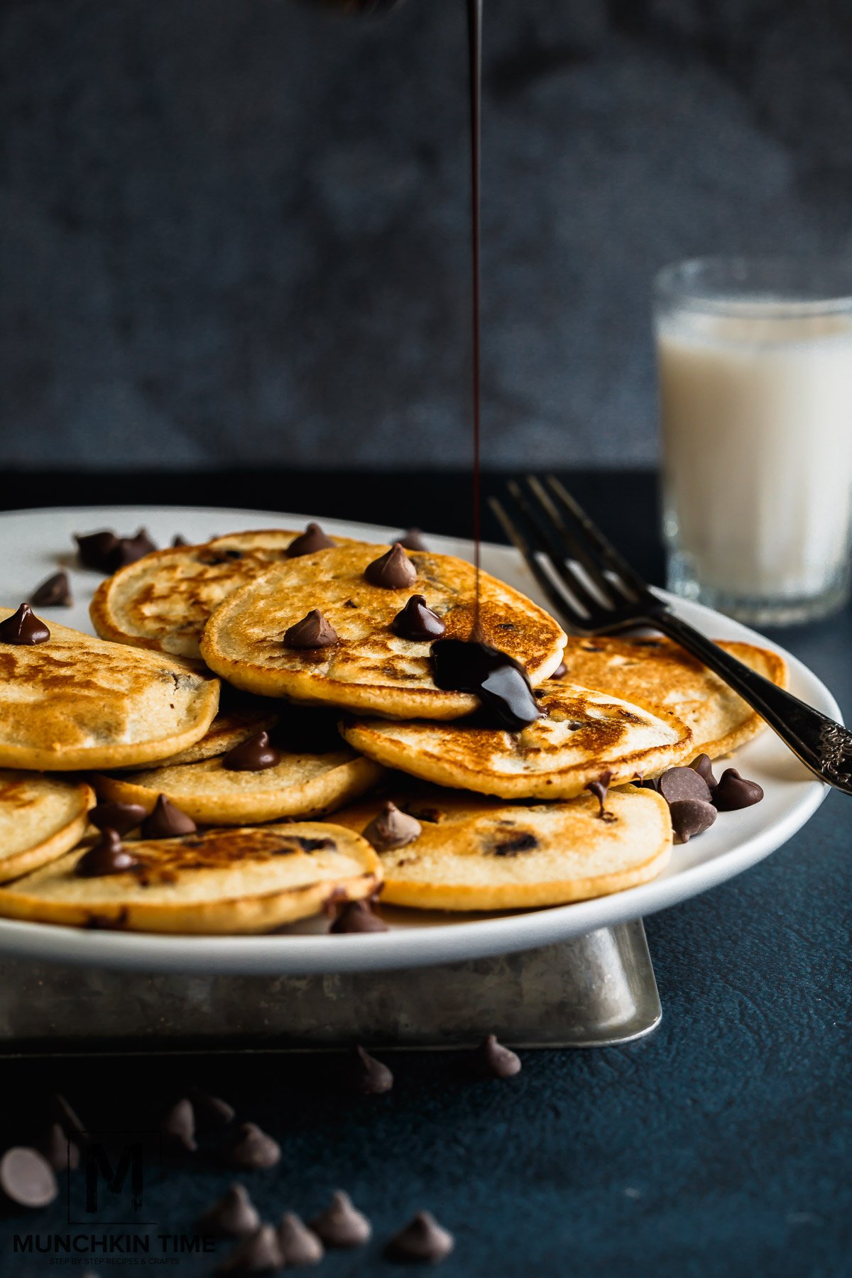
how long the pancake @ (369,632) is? 9.2cm
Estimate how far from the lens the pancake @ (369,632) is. 52.0cm
